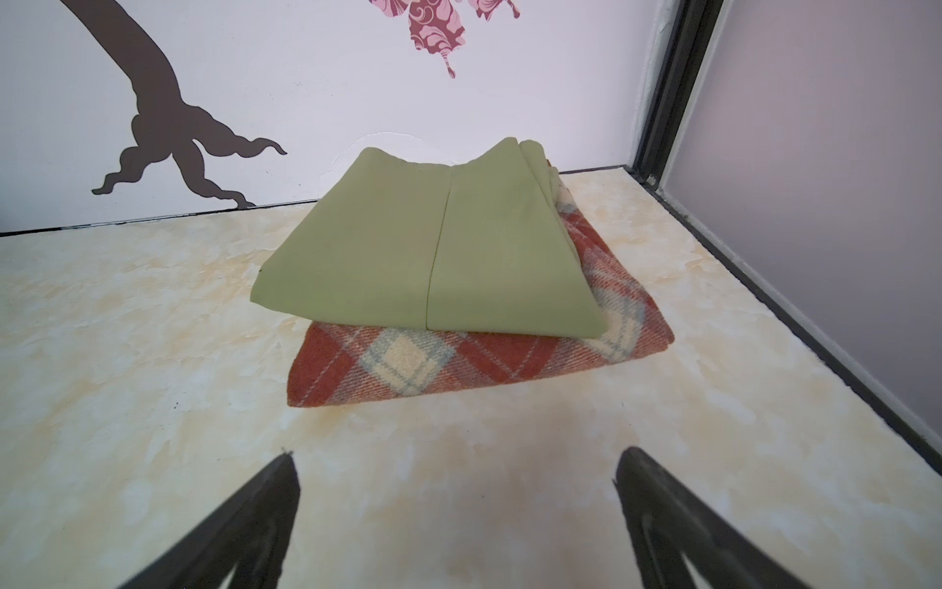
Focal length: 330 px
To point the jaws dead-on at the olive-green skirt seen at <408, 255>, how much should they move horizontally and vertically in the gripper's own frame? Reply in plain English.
In the wrist camera view, aligning the jaws with the olive-green skirt seen at <408, 255> takes a move of 0.039m left and 0.003m up.

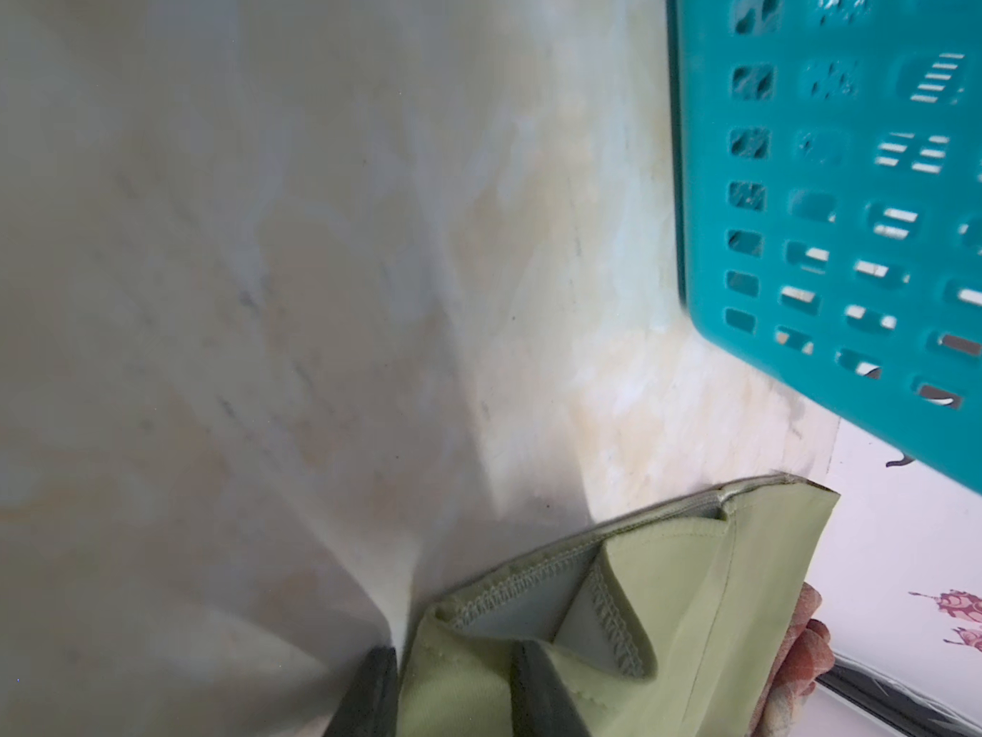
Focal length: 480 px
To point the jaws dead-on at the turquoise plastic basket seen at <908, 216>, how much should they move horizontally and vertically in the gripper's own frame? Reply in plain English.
In the wrist camera view, aligning the jaws with the turquoise plastic basket seen at <908, 216> takes a move of 0.084m right and 0.078m up.

